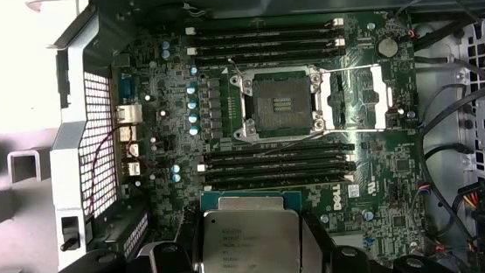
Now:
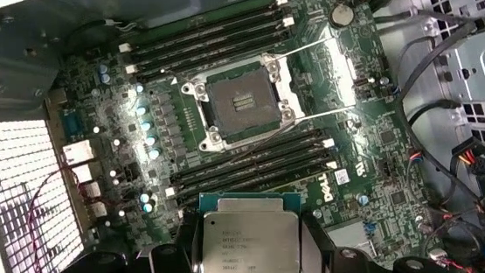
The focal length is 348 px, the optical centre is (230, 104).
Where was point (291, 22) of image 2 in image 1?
[342, 43]
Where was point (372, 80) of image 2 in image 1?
[401, 111]
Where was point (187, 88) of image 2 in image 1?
[235, 80]
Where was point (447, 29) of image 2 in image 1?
[478, 82]
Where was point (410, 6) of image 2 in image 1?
[448, 53]
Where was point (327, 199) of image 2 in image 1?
[336, 207]
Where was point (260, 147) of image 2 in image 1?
[288, 147]
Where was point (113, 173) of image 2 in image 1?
[153, 140]
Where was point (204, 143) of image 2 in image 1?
[239, 132]
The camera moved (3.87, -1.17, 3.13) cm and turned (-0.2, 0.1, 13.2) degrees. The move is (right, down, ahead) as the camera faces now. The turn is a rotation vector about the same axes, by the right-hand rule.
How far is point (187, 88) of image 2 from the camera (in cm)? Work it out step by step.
In image 1: (235, 80)
Lens distortion: small
Corrected for the turn = (235, 80) rotated by (0.2, -0.1, -13.2) degrees = (229, 78)
Disparity in x = 229 − 187 = 42 px
Pixels from centre = 229 − 230 = -1 px
Depth = (focal length × move right − pixels from centre × move ahead) ÷ disparity = (348 × 3.87 − (-1) × 3.13) ÷ 42 = (1346.76 − (-3.13)) ÷ 42 = 1349.89 ÷ 42 = 32.1 cm
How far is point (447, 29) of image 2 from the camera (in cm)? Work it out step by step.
In image 1: (478, 82)
Lens distortion: small
Corrected for the turn = (478, 82) rotated by (0.2, -0.1, -13.2) degrees = (466, 25)
Disparity in x = 466 − 447 = 19 px
Pixels from centre = 466 − 230 = 236 px
Depth = (focal length × move right − pixels from centre × move ahead) ÷ disparity = (348 × 3.87 − 236 × 3.13) ÷ 19 = (1346.76 − 738.68) ÷ 19 = 608.08 ÷ 19 = 32.0 cm
